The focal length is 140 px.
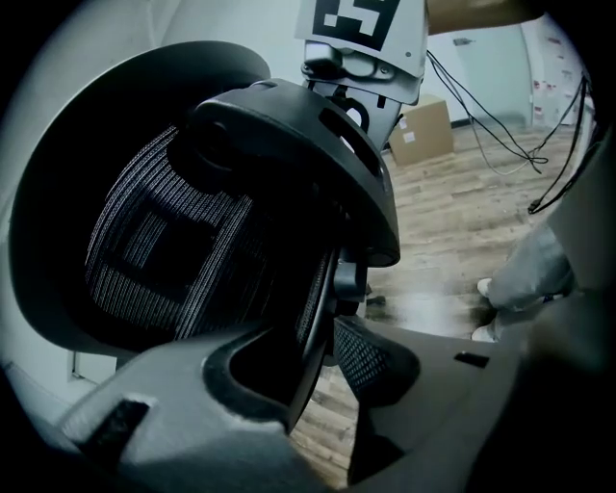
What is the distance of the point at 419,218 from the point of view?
103.4 cm

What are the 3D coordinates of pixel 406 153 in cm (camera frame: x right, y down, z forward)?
(111.4, -105.3, 130.2)

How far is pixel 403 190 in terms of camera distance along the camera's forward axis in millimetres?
1277

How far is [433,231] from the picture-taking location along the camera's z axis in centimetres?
90.3

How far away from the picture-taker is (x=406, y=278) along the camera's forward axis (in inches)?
34.75

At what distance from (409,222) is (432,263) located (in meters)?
0.41

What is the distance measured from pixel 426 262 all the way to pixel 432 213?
453mm

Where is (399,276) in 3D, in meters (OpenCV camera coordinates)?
(0.647, 0.218, 0.920)

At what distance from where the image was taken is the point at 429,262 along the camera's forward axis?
0.83 meters

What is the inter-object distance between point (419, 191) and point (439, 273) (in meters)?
0.84

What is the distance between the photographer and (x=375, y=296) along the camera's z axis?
960mm

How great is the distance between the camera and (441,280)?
726 mm

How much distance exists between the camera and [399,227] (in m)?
1.11

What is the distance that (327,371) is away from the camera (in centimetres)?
84.5

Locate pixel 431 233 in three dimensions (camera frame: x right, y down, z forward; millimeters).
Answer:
(933, -96, 908)
